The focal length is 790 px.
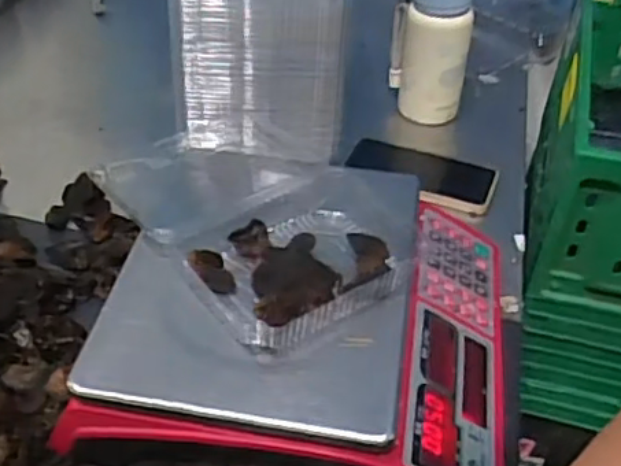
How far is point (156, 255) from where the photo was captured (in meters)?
0.613

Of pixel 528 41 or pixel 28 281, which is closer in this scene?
pixel 28 281

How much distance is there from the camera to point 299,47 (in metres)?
0.775

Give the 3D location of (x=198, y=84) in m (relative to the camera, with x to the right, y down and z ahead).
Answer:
(-0.112, -0.148, 0.794)

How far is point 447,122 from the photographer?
977mm

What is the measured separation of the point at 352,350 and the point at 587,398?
1.569ft

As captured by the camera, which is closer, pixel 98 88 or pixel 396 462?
pixel 396 462

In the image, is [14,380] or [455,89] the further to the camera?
[455,89]

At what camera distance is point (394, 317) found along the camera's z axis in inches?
23.01

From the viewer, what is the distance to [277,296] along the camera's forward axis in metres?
0.557

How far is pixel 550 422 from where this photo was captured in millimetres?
960

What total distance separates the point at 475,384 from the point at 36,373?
13.27 inches

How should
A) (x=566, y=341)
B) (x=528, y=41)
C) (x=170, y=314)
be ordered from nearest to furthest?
1. (x=170, y=314)
2. (x=566, y=341)
3. (x=528, y=41)

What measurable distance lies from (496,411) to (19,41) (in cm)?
84.3

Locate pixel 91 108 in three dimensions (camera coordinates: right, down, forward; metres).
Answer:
(-0.270, -0.152, 0.976)

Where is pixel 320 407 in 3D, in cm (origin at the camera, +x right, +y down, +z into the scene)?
(0.6, 11.4, 51.3)

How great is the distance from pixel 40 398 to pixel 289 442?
0.205 meters

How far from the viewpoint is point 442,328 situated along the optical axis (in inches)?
24.96

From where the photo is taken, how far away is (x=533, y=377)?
0.916 m

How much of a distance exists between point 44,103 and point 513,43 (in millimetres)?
626

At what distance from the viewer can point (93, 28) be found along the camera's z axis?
115.4 centimetres

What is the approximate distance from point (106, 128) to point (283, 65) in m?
0.273

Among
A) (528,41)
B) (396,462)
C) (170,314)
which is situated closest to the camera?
(396,462)
